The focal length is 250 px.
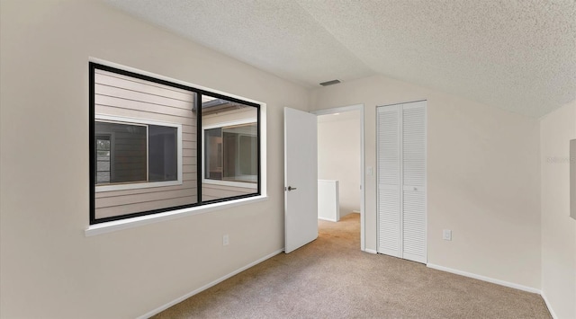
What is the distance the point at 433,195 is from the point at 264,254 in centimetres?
226

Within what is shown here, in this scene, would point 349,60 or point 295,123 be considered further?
point 295,123

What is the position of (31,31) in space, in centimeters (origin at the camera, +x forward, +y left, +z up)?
(158, 161, 81)

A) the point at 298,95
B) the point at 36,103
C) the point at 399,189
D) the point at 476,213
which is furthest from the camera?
the point at 298,95

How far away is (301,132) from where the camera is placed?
3787 mm

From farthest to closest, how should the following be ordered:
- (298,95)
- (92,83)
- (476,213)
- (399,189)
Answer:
(298,95) → (399,189) → (476,213) → (92,83)

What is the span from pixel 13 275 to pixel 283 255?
2590 mm

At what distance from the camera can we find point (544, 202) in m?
2.37

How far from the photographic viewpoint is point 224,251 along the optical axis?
2.79 meters

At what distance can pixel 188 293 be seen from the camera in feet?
7.95

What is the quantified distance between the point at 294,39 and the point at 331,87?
65.2 inches

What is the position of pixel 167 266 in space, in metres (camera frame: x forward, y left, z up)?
(2.26, 1.08, -0.96)

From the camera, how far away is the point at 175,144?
2.71 m

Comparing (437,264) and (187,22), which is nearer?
(187,22)

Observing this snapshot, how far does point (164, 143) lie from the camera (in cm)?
265

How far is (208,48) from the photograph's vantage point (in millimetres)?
2609

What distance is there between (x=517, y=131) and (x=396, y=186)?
4.45 feet

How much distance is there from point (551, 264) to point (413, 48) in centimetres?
223

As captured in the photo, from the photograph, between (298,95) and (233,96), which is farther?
(298,95)

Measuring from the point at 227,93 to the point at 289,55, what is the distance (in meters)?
0.81

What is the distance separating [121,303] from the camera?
6.45 ft

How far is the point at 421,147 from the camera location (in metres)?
3.18

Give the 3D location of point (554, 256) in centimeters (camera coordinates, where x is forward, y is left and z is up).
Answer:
(212, -224, -82)
